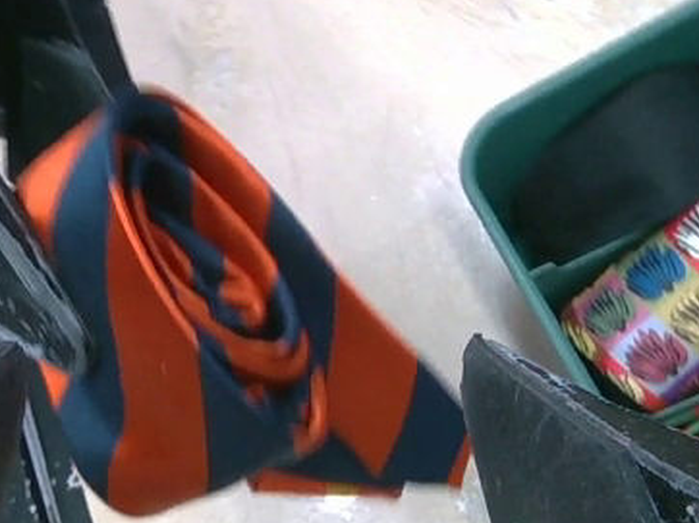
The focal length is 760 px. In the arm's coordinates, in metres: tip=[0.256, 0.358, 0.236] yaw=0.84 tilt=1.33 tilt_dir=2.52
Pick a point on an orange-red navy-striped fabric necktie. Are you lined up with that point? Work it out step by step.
Orange-red navy-striped fabric necktie: at (242, 365)
Going straight down, the gripper lands at: (276, 378)
Gap right in the image ≈ -0.004 m
Gap up in the image ≈ 0.000 m
Image right, in the arm's axes = (cos(yaw), sin(yaw)) = (cos(0.84), sin(0.84)) = (0.667, 0.745)
Image up, in the arm's axes = (-sin(yaw), cos(yaw)) = (-0.745, 0.667)
Move = gap right · image right + gap up · image up = -0.004 · (0.667, 0.745) + 0.000 · (-0.745, 0.667) = (-0.003, -0.003) m
Goal = tip + move = (0.256, 0.358) + (-0.003, -0.003) = (0.253, 0.355) m
Length of the move = √((-0.003)² + (-0.003)²) = 0.004 m
Lined up (within 0.02 m)? 0.004 < 0.02, so yes
